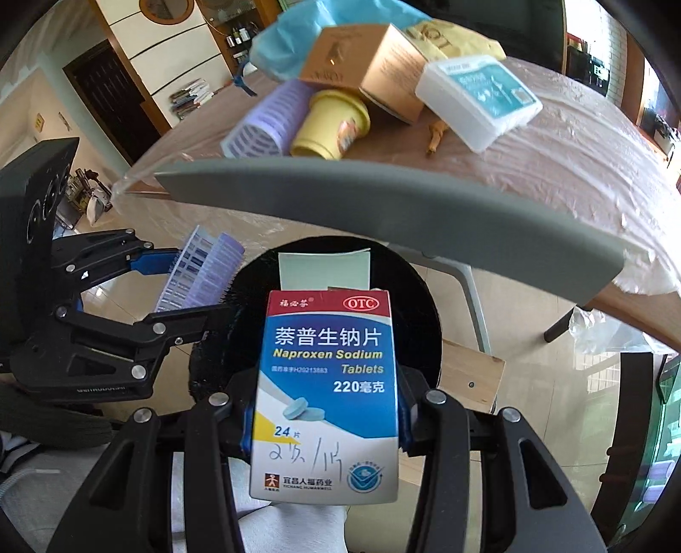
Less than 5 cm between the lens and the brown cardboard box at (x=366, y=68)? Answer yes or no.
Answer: No.
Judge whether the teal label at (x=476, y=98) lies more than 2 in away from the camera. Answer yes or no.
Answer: Yes.
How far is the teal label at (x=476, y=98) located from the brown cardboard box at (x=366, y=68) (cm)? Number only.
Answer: 5.8
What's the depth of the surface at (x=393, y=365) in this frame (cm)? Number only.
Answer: 8.5
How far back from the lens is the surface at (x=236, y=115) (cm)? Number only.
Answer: 22.7
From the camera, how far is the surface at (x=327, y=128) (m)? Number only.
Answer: 0.110
